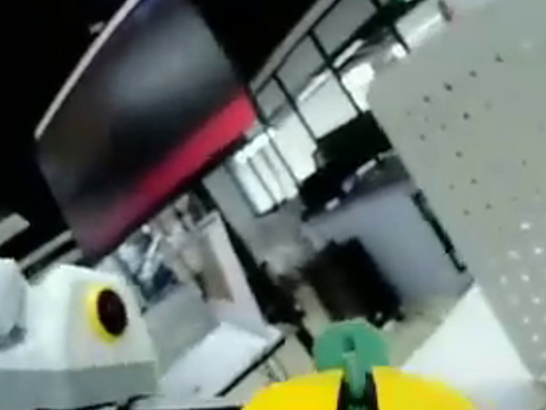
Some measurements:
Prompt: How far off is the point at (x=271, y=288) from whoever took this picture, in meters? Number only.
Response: 0.946

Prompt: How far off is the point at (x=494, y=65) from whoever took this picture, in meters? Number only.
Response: 0.252

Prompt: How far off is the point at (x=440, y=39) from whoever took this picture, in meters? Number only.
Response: 0.276

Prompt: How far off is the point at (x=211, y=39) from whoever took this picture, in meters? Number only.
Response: 0.625

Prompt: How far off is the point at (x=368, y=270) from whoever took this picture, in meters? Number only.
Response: 2.652

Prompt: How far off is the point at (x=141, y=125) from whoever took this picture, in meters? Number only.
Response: 0.741

